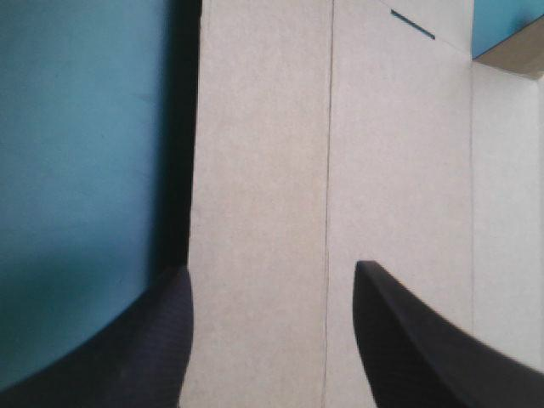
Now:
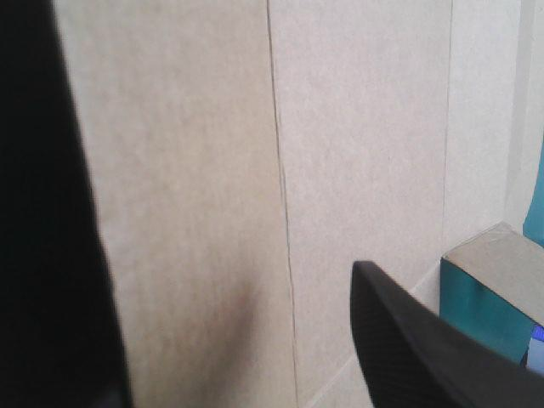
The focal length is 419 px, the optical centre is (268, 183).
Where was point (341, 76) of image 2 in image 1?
[374, 203]
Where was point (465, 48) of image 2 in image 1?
[485, 209]
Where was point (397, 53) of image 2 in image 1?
[420, 199]
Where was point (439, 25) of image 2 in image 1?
[457, 187]
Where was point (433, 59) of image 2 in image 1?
[453, 210]
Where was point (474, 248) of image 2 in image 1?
hidden
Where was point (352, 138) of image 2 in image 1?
[381, 248]
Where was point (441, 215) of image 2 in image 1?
hidden
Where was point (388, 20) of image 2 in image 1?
[412, 176]
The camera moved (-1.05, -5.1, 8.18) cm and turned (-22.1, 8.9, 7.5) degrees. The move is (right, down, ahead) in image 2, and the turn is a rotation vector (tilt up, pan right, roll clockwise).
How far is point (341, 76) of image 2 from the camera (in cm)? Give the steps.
Match in image 1: (374, 203)
Lens distortion: small
Without the rotation = (374, 203) rotated by (22.1, -8.9, -7.5) degrees = (302, 27)
Disparity in y = 27 − 76 = -49 px
Pixels from centre = 27 − 183 = -156 px
Depth = (focal length × move down − pixels from centre × move ahead) ÷ disparity = (419 × (-5.1) − (-156) × 8.18) ÷ (-49) = (-2136.9 − (-1276.08)) ÷ (-49) = -860.82 ÷ (-49) = 17.6 cm
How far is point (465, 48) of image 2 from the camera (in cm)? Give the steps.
Match in image 1: (485, 209)
Lens distortion: small
Without the rotation = (485, 209) rotated by (22.1, -8.9, -7.5) degrees = (409, 21)
Disparity in x = 409 − 465 = -56 px
Pixels from centre = 409 − 268 = 141 px
Depth = (focal length × move right − pixels from centre × move ahead) ÷ disparity = (419 × (-1.05) − 141 × 8.18) ÷ (-56) = (-439.95 − 1153.38) ÷ (-56) = -1593.33 ÷ (-56) = 28.5 cm
